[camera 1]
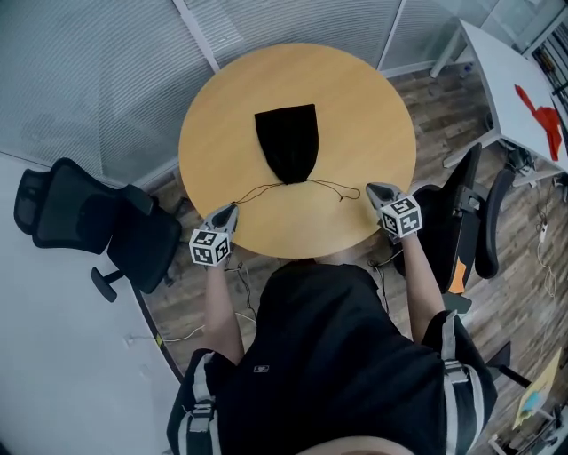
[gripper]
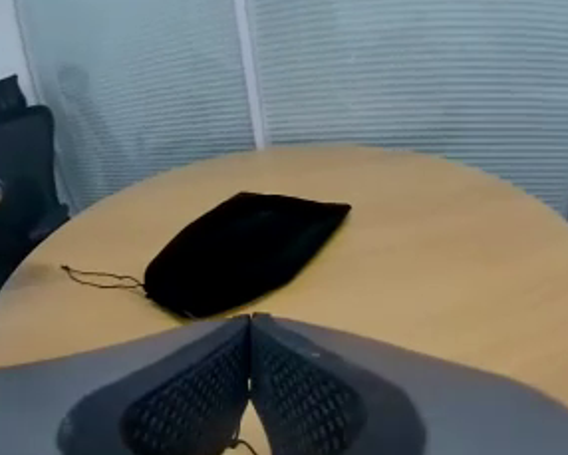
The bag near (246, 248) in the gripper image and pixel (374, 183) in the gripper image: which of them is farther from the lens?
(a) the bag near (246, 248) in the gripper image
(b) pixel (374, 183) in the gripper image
b
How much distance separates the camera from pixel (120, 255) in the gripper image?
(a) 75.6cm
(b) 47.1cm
b
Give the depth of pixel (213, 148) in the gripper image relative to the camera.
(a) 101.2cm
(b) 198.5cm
a
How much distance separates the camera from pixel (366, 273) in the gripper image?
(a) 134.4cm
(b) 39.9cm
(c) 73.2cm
b
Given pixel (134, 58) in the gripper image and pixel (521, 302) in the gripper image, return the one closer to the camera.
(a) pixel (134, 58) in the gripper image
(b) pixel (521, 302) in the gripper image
b
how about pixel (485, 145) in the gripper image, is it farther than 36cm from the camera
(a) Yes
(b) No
a
